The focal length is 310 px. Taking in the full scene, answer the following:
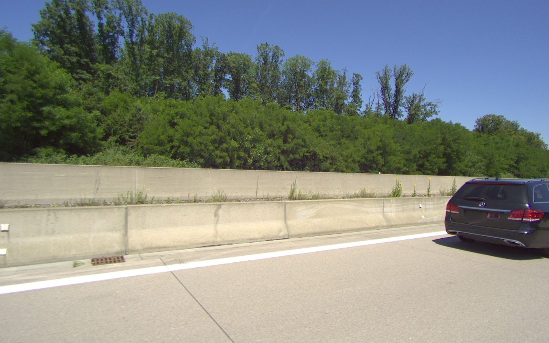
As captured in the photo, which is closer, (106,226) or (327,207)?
(106,226)

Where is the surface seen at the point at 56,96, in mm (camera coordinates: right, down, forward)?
(-18839, -6230, 26721)

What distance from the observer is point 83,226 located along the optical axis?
5.37 meters

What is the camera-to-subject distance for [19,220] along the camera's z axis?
495 cm

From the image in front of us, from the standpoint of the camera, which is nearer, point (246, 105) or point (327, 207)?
point (327, 207)

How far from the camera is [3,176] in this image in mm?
6553

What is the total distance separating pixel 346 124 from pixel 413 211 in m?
42.6

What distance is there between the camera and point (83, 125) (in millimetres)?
28672

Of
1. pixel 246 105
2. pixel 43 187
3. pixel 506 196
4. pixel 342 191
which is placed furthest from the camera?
pixel 246 105

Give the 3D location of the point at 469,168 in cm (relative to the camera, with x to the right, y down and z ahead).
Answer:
(3695, -57, 6079)

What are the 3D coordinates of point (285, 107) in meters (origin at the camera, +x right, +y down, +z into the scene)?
(1.49, -8.16, 42.25)

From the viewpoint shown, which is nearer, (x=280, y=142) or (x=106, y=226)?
(x=106, y=226)

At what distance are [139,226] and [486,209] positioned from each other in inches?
229

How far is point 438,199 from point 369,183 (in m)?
8.10

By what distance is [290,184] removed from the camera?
10.4 metres

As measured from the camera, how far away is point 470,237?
4.79m

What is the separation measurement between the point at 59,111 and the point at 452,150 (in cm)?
5247

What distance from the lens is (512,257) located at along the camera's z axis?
5215 mm

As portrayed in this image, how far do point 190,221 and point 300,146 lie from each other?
3035 cm

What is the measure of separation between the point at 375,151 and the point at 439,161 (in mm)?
14598

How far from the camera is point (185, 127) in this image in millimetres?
31564

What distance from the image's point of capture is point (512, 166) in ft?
242

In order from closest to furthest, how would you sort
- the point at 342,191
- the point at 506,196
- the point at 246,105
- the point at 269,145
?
the point at 506,196 < the point at 342,191 < the point at 269,145 < the point at 246,105
